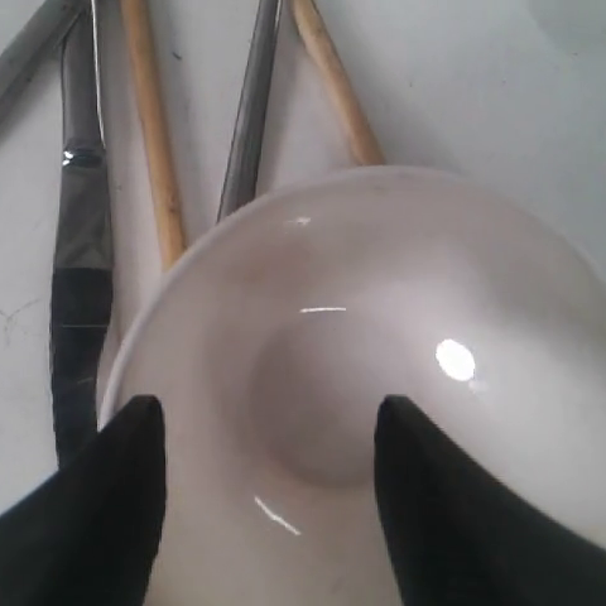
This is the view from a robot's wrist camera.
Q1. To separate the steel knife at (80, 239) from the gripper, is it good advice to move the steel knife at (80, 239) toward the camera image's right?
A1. no

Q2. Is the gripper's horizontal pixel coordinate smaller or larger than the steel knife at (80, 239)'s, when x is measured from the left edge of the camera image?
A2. larger

